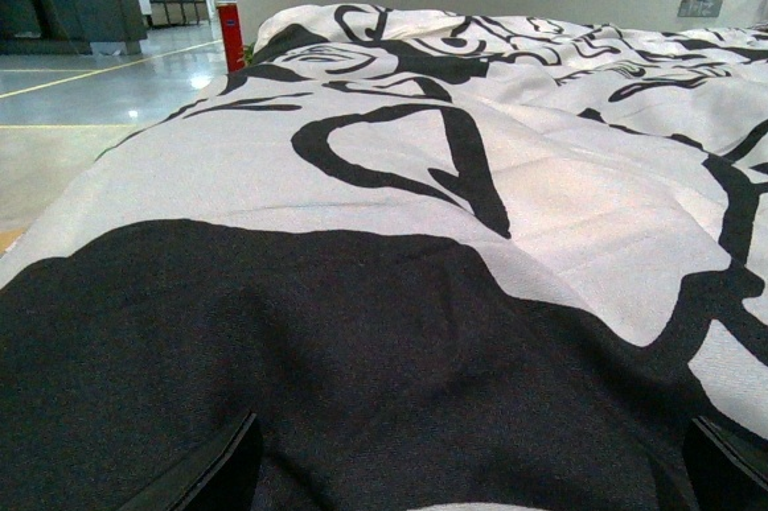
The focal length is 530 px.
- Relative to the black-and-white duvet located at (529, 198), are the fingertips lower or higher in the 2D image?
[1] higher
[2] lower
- 2
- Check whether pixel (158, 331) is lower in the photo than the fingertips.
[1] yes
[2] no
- 2
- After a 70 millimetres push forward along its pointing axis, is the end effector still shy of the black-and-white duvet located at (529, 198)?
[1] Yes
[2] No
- 1
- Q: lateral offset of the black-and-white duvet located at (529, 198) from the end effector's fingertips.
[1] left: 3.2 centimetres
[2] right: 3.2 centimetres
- 2
